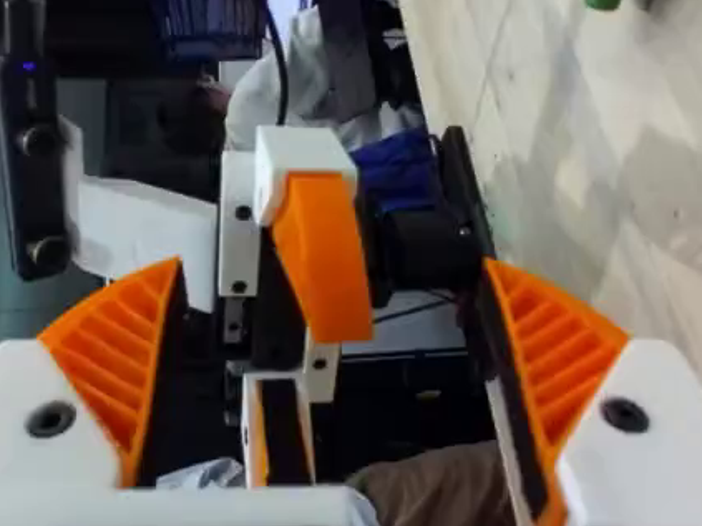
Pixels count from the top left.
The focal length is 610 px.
Camera distance of the spot at pixel (487, 243)? Round it. Tell me briefly.
0.46 m from the camera.
depth of the spot at pixel (648, 43)
Round it. Tell me briefly.
Somewhere near 0.28 m.
Measure how far the spot at pixel (520, 239) and the spot at pixel (679, 218) are from each other. Round it. Tell me briefly.
Around 0.15 m.
In this picture, how far from the camera is the spot at pixel (679, 218)? Round it. Tell me briefly.
0.27 m or so.
